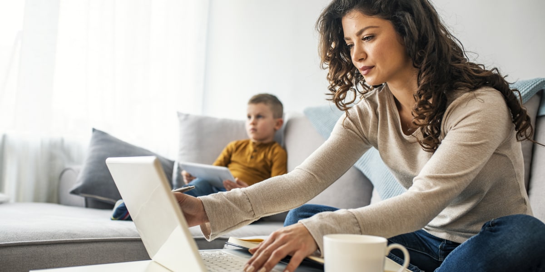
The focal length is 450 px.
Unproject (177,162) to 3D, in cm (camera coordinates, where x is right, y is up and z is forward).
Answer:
(-45, -12, 211)

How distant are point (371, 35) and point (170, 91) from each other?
1958 mm

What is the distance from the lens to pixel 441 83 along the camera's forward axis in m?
1.03

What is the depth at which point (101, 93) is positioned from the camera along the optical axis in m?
2.46

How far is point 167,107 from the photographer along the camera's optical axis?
278 cm

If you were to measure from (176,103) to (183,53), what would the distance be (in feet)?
1.09

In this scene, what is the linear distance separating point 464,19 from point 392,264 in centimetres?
135

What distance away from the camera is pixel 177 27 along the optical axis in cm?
287

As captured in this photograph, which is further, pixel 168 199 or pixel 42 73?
pixel 42 73

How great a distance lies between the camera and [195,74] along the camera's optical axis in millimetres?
2963

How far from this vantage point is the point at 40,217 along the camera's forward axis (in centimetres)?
145

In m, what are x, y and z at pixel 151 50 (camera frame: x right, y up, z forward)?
(-0.74, 0.53, 2.75)

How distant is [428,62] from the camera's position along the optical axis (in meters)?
1.03

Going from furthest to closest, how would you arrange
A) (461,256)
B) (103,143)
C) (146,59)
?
1. (146,59)
2. (103,143)
3. (461,256)

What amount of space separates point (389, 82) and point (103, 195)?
1.33 meters

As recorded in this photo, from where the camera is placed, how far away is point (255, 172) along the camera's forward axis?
6.95 ft

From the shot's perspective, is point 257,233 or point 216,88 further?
point 216,88

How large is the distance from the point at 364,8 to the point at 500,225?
57cm

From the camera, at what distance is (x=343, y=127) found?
3.75 feet

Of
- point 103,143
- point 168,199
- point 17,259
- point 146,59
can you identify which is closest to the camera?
point 168,199

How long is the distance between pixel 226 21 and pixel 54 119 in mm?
1241

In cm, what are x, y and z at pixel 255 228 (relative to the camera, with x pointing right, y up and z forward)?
(-6, -33, 158)
